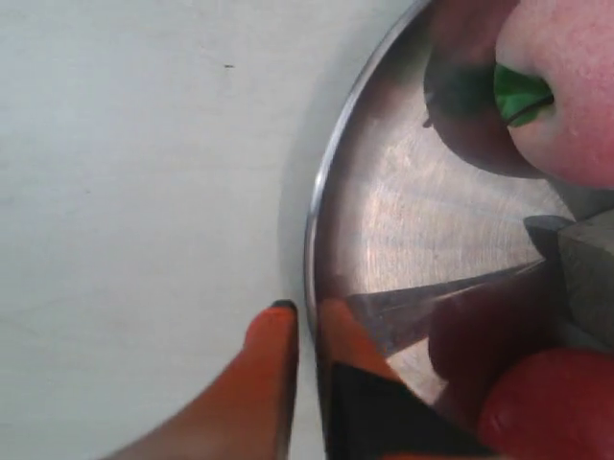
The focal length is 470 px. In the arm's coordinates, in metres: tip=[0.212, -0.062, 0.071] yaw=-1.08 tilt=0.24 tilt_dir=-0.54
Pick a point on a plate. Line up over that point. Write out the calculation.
Plate: pixel (403, 220)
Where the gripper would land: (273, 249)
Offset right in the image ≈ 0.046 m
Offset up in the image ≈ 0.014 m
Image right, in the arm's axes = (cos(yaw), sin(yaw)) = (cos(-1.08), sin(-1.08)) = (0.471, -0.882)
Image up, in the arm's axes = (-sin(yaw), cos(yaw)) = (0.882, 0.471)
Move = offset right × image right + offset up × image up = 0.046 × (0.471, -0.882) + 0.014 × (0.882, 0.471) = (0.034, -0.034) m
New position = tip + move = (0.212, -0.062) + (0.034, -0.034) = (0.246, -0.096) m
Length of the move = √(0.034² + (-0.034)²) = 0.048 m
Lined up before moving (within 0.02 m)? 0.048 ≥ 0.02, so no
